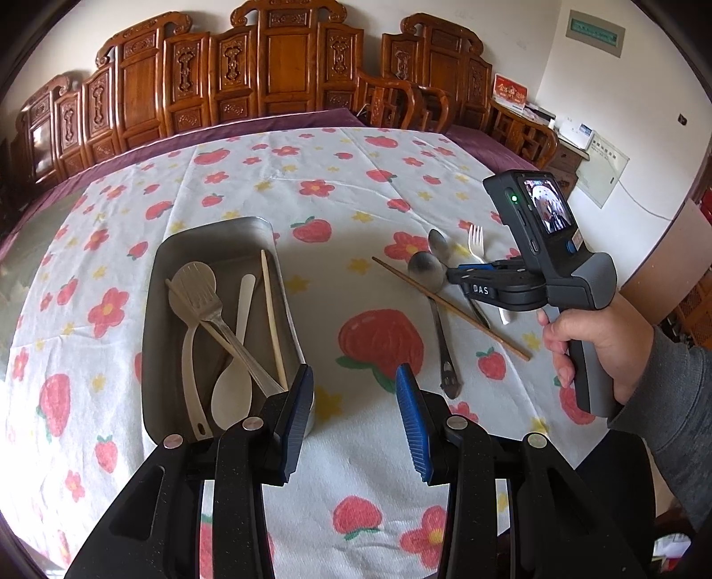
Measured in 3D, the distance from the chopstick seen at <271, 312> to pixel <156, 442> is 15.0 centimeters.
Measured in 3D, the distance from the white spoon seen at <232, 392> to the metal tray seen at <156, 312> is 9.9 centimeters.
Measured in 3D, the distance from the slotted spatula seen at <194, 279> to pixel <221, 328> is 6.3 centimeters.
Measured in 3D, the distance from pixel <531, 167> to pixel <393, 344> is 124.0 centimeters.
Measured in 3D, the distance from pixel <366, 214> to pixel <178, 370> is 30.0 centimeters.
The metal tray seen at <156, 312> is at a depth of 19.3 centimeters.
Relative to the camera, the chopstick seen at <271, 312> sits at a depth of 23.9 centimeters.
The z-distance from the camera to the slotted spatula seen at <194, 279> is 23.2 centimeters.
